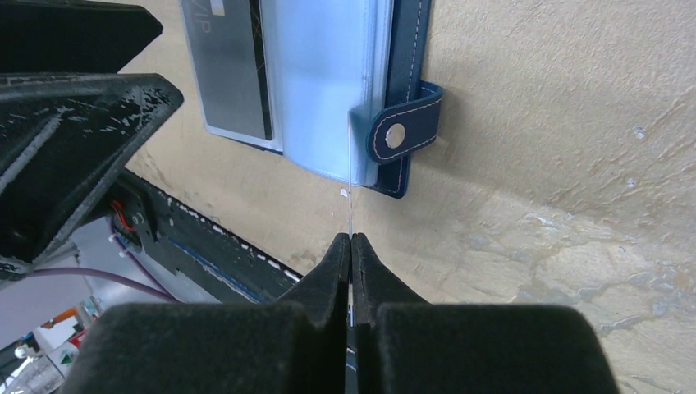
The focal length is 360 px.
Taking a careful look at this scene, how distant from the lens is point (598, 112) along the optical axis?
12.7cm

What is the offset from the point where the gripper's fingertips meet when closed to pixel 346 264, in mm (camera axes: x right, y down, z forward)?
(-1, 3, -43)

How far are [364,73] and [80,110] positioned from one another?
0.351 ft

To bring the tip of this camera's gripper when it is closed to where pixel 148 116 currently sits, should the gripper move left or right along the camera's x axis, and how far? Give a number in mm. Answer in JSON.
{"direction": "left", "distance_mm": 71}

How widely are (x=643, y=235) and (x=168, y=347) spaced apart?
166 millimetres

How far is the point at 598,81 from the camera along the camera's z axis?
123 mm

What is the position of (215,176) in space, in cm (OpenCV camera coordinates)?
(-11.6, -2.2, 29.6)

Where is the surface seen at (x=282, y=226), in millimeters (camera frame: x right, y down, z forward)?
(-55, 18, 273)

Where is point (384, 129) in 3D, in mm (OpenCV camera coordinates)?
(11, -27, 132)

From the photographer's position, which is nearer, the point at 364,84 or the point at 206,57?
the point at 364,84

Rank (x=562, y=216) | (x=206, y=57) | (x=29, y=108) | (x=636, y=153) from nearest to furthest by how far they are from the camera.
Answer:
(x=29, y=108) < (x=636, y=153) < (x=562, y=216) < (x=206, y=57)

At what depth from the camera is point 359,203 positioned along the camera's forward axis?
21.5 cm

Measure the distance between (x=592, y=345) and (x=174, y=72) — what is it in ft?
0.976

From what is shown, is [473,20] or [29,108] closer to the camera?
[29,108]

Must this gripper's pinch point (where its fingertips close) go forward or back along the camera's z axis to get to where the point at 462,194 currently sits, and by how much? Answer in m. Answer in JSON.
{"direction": "forward", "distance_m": 0.024}

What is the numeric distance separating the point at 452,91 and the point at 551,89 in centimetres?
3.8

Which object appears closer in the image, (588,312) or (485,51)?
(485,51)

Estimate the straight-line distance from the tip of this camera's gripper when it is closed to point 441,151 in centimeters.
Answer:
6.1

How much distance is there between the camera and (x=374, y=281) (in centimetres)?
9.2

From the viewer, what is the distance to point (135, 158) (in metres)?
0.373

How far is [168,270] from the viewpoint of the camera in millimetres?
447

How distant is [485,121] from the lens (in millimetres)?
151

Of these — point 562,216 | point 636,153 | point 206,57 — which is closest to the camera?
point 636,153

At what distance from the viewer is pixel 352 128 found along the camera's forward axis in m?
0.171

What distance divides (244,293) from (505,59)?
305 millimetres

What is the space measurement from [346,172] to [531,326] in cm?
16.1

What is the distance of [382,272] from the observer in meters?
0.100
